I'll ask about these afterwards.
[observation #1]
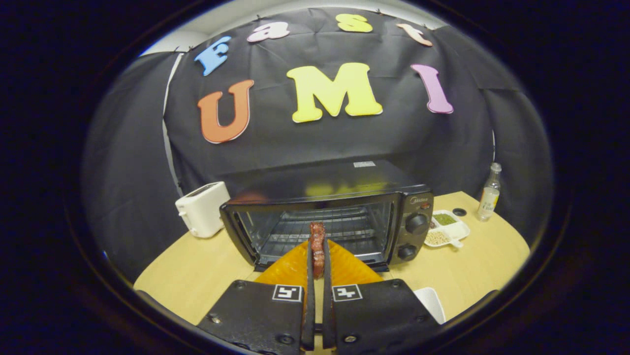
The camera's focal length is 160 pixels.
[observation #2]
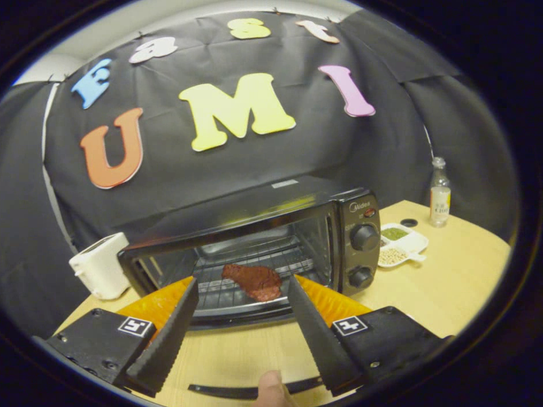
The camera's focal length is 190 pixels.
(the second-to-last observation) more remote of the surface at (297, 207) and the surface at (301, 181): the surface at (301, 181)
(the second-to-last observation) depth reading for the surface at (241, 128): 572 mm
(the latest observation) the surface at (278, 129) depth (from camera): 569 mm
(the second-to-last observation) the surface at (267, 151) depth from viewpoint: 596 mm
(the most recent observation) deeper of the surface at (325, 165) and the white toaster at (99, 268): the surface at (325, 165)
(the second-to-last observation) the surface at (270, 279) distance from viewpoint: 76 mm
